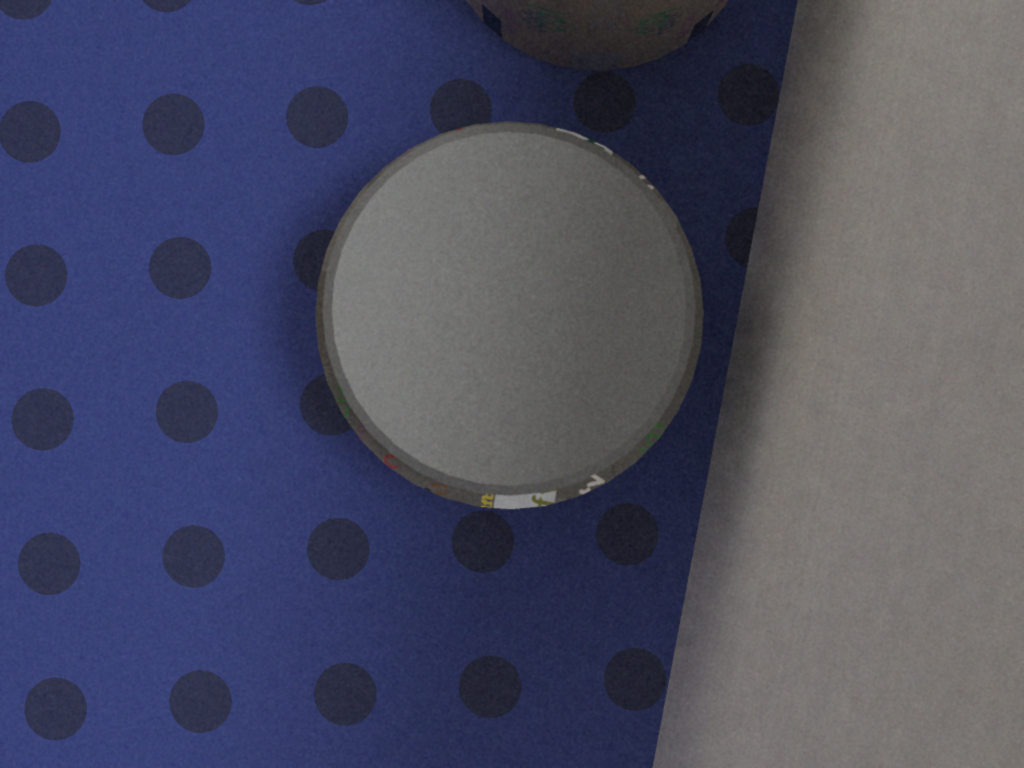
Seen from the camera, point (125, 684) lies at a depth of 49.7 cm.
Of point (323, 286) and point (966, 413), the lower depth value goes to point (966, 413).
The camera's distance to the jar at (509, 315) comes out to 40.4 cm.
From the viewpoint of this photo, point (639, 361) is 40.3 cm away.
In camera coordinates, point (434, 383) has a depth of 40.3 cm.
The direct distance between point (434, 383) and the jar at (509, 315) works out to 2.0 cm.
